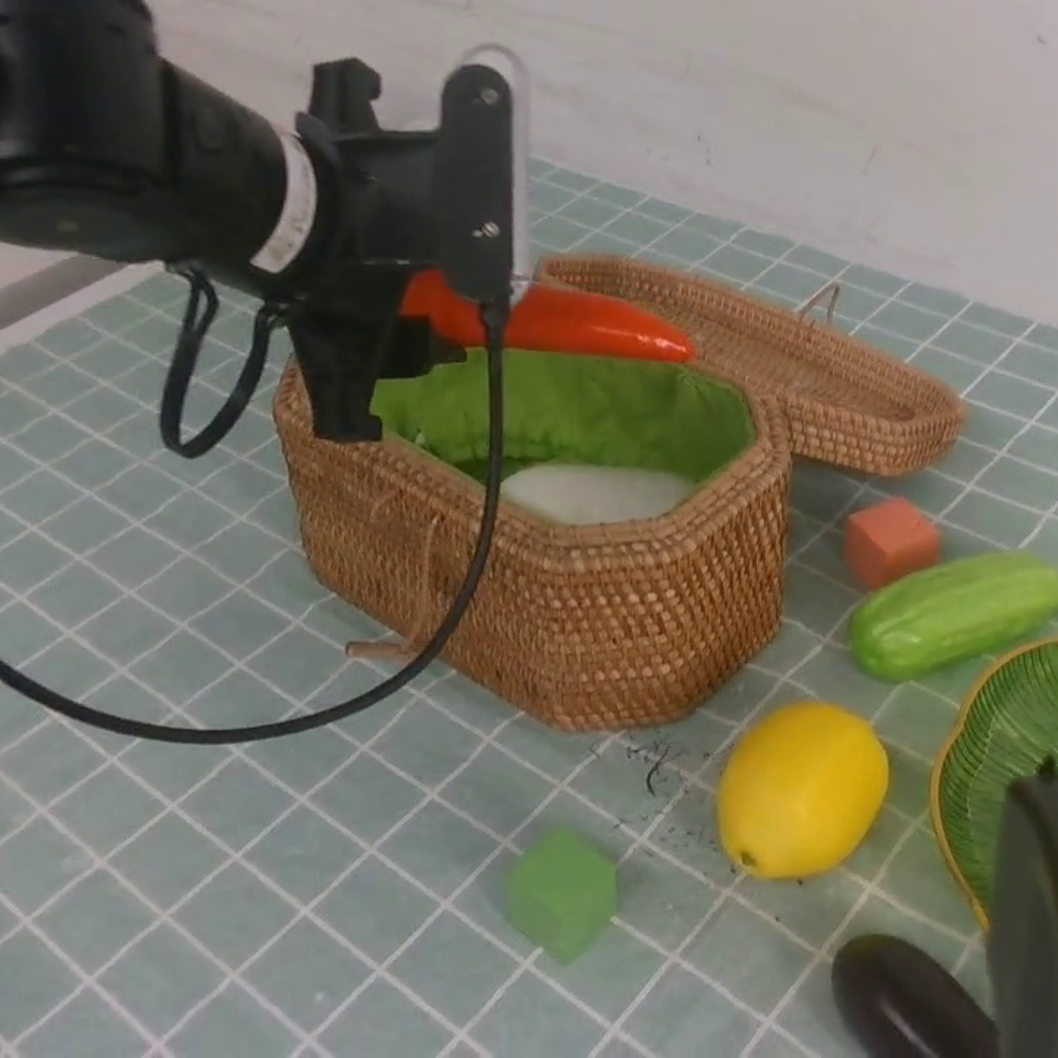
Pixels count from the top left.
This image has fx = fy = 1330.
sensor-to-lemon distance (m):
0.570
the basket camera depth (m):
0.597
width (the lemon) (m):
0.066
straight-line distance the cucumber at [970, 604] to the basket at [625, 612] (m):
0.186
